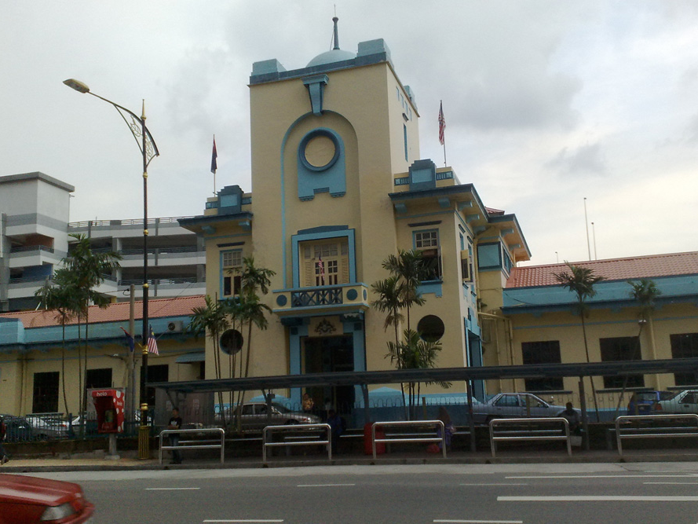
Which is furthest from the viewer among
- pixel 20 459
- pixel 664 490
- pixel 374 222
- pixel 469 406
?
pixel 374 222

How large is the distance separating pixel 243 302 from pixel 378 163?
7.76m

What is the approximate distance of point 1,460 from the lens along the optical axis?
76.0 ft

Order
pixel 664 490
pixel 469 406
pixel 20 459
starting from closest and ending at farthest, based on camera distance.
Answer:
pixel 664 490 → pixel 469 406 → pixel 20 459

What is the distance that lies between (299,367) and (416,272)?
21.3 feet

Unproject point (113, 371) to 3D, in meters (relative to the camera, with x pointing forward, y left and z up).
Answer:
(34.94, 11.13, -5.20)

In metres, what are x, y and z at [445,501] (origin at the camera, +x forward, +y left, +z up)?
(11.25, -1.47, -3.65)

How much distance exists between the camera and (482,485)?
12994mm

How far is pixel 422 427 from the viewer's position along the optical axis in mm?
21019

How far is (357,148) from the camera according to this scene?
29889 mm

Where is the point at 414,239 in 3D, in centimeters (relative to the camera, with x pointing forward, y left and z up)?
(2906, -260, 90)

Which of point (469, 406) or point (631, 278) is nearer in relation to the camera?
point (469, 406)

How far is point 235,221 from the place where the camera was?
30716 millimetres

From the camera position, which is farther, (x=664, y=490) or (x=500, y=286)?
(x=500, y=286)

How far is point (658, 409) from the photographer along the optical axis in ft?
76.0

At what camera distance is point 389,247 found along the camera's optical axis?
94.0 feet

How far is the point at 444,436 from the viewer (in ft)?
61.7

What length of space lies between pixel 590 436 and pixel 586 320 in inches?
462

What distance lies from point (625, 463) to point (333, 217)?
15899 mm

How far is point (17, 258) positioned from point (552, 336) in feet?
159

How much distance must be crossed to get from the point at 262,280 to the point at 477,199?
30.0 ft

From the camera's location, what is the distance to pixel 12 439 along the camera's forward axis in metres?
25.9

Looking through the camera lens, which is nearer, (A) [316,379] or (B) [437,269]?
(A) [316,379]
